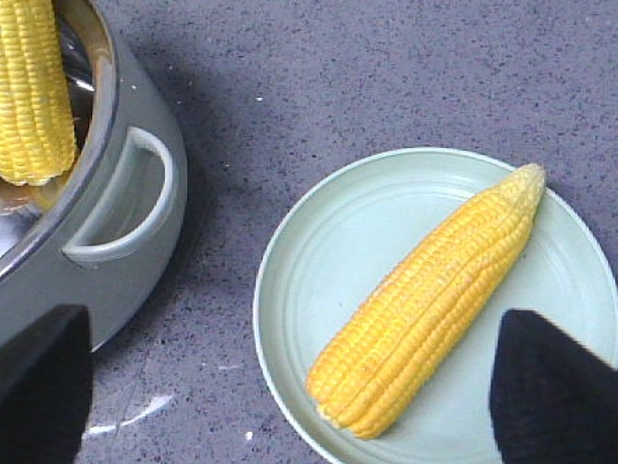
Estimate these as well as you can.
Question: What's the range from the camera to point (55, 7)?
Answer: about 15.0 in

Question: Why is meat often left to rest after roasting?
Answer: Resting helps the meat keep its juices when it is cut.

Question: Identify the one closer to the camera: point (182, 291) or point (467, 274).
Answer: point (467, 274)

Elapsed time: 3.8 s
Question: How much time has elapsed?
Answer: 3.8 seconds have elapsed.

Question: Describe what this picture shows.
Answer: A gripper's dark fingers reach over a speckled surface holding a pale green plate with an ear of yellow corn, next to a grey pot with another ear in it.

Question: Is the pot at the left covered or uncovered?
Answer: Uncovered

Question: From the camera's point of view, is point (207, 97) or the green plate seen at (312, 292) farther away?
Answer: point (207, 97)

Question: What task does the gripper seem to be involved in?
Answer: It seems to be moving corn between a pot and a plate.

